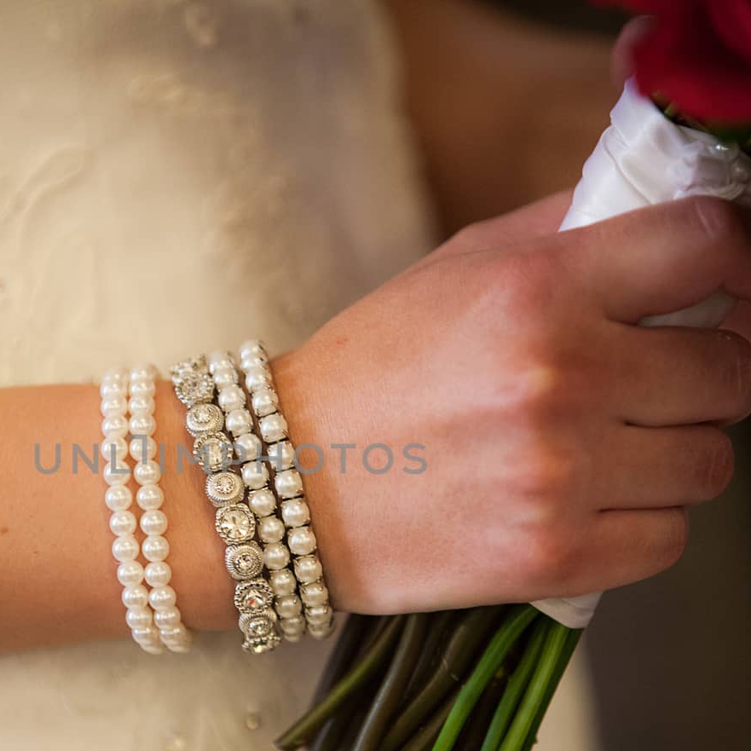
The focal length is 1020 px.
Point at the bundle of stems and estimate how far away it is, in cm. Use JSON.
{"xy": [436, 712], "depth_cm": 20.9}
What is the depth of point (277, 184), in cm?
25.0
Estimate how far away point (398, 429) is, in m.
0.19
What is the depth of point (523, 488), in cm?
17.9
